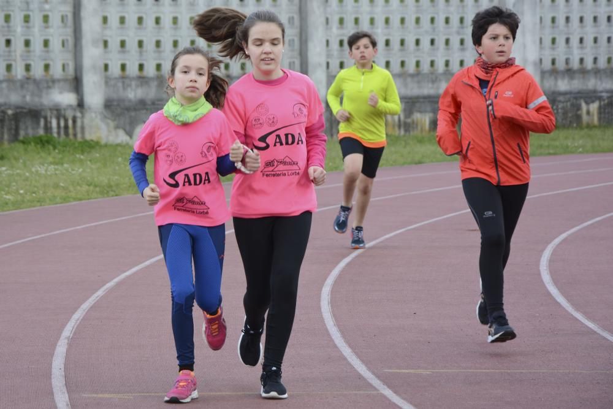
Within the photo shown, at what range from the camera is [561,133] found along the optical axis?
137 feet

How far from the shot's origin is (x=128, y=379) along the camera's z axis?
9246mm

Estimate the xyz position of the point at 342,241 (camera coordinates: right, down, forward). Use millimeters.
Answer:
(376, 386, 17997)

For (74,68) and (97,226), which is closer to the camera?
(97,226)

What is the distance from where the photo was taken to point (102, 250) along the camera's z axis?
679 inches

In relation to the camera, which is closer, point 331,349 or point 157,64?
point 331,349

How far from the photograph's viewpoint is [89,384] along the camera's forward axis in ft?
29.7

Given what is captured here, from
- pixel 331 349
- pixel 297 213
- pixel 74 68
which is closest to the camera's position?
pixel 297 213

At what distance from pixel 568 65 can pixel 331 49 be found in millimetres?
6536

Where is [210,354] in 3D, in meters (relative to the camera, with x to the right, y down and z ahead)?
(-0.58, 0.90, 10.33)

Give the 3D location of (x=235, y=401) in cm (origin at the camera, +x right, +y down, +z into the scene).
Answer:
(-35, 98, 857)

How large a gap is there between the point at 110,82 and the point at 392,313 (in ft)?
88.2

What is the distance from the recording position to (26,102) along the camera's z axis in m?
36.6

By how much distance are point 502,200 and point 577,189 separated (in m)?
15.9

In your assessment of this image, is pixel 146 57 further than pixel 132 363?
Yes

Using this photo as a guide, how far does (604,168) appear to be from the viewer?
3121 cm

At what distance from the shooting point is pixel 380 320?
38.6 ft

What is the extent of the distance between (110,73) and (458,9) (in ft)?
30.4

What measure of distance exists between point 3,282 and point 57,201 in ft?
31.4

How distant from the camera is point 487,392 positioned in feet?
28.5

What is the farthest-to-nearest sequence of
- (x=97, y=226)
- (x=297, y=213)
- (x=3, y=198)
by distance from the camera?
1. (x=3, y=198)
2. (x=97, y=226)
3. (x=297, y=213)

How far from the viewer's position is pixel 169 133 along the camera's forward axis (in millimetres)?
8669

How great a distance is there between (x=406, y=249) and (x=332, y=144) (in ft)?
72.6
